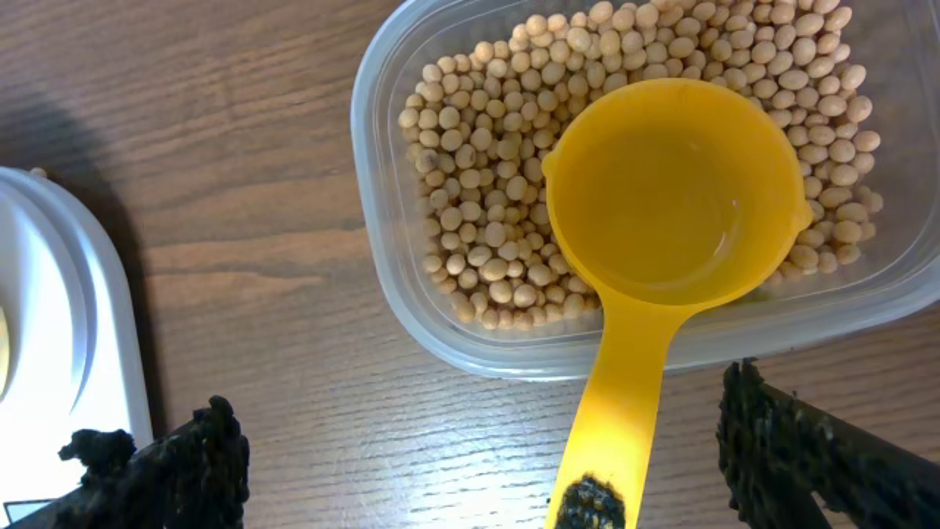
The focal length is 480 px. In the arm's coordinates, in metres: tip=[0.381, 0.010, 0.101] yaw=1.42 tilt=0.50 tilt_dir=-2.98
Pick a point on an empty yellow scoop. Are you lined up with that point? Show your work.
Empty yellow scoop: pixel (669, 206)
Going straight down, the gripper lands at: (491, 386)
Error right in the image ≈ 0.053 m
Error up in the image ≈ 0.055 m
Image right, in the arm's axes = (cos(yaw), sin(yaw)) = (cos(1.42), sin(1.42)) = (0.150, 0.989)
Image up, in the arm's axes = (-sin(yaw), cos(yaw)) = (-0.989, 0.150)
Move = error right × image right + error up × image up = 0.053 × (0.150, 0.989) + 0.055 × (-0.989, 0.150) = (-0.046, 0.061) m
New position = tip + move = (0.381, 0.010) + (-0.046, 0.061) = (0.335, 0.071) m
Distance to move = √((-0.046)² + 0.061²) = 0.076 m
Lined up (within 0.02 m)? 0.076 ≥ 0.02, so no
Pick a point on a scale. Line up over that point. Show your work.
Scale: pixel (74, 324)
Going straight down, the gripper lands at: (491, 386)
Error right in the image ≈ -0.187 m
Error up in the image ≈ 0.012 m
Image right, in the arm's axes = (cos(yaw), sin(yaw)) = (cos(1.42), sin(1.42)) = (0.150, 0.989)
Image up, in the arm's axes = (-sin(yaw), cos(yaw)) = (-0.989, 0.150)
Move = error right × image right + error up × image up = -0.187 × (0.150, 0.989) + 0.012 × (-0.989, 0.150) = (-0.040, -0.183) m
New position = tip + move = (0.381, 0.010) + (-0.040, -0.183) = (0.341, -0.173) m
Distance to move = √((-0.040)² + (-0.183)²) = 0.187 m
Lined up before the move (within 0.02 m)? 0.187 ≥ 0.02, so no
